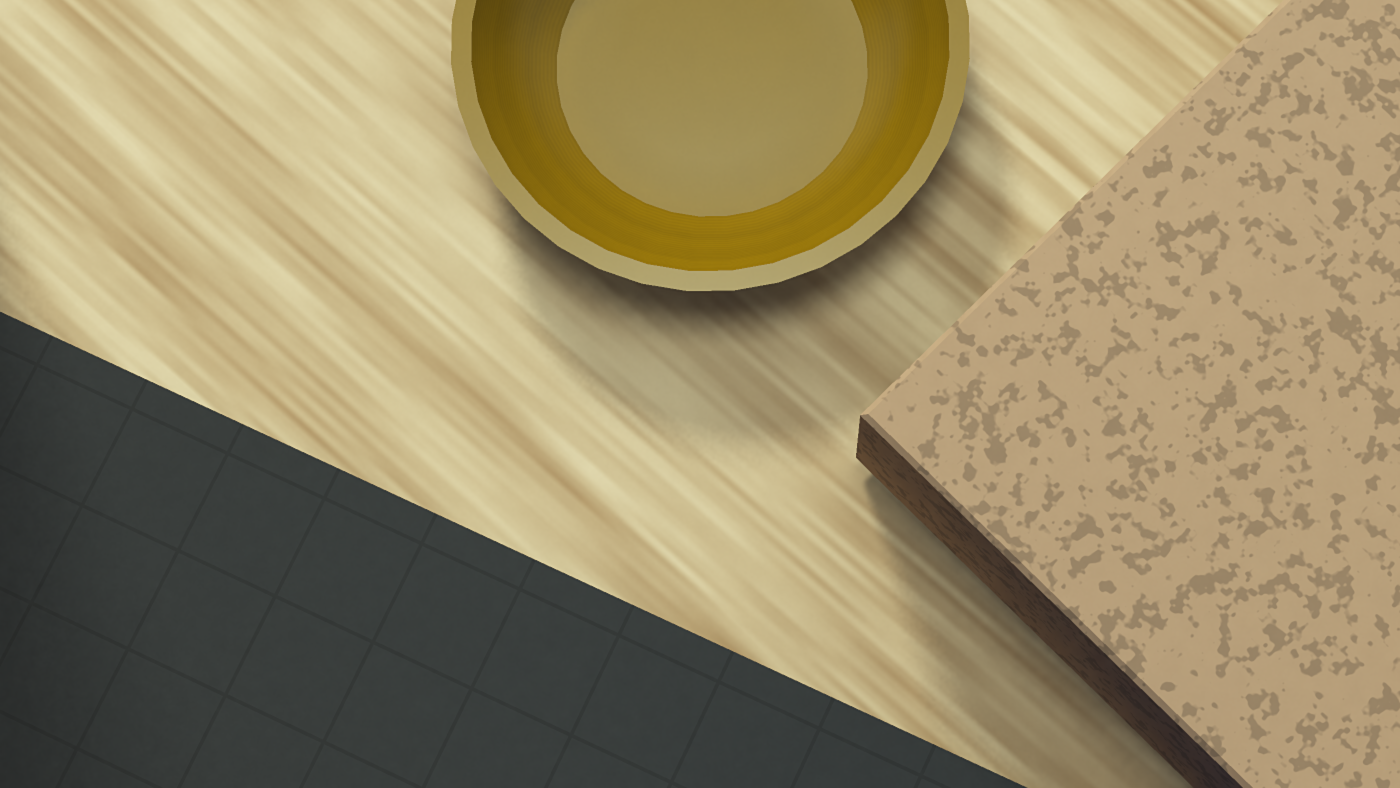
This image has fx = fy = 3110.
What's the range from the camera to point (x=495, y=611) (centimeters)? No need to be exact. Reply in plain English.
The scene depth at point (x=495, y=611) is 46 centimeters.
Give me the range from the camera to point (x=121, y=785). Give it in centimeters. No need to be exact. Reply in plain English.
The scene depth at point (x=121, y=785) is 45 centimeters.
Less than 60 centimeters from the camera: is that where point (x=918, y=182) is? True or false?
True
What's the distance to point (x=775, y=31) from the camera position (centimeters)? No need to be exact. Reply in plain English.
The distance between the lens and point (x=775, y=31) is 47 centimeters.
Guess how far point (x=1305, y=785) is from the lens. Give it in centimeters. No need to be exact. Reply in plain English.
The distance between the lens and point (x=1305, y=785) is 42 centimeters.
how far away is point (x=1343, y=173) from the camera in this shot
Give it in centimeters. No need to be exact. Reply in plain English.
From the lens, point (x=1343, y=173) is about 43 centimeters away.
Need depth of point (x=77, y=520) from the camera. Give it in centimeters. No need to be exact. Reply in plain English.
Point (x=77, y=520) appears at a camera distance of 46 centimeters.
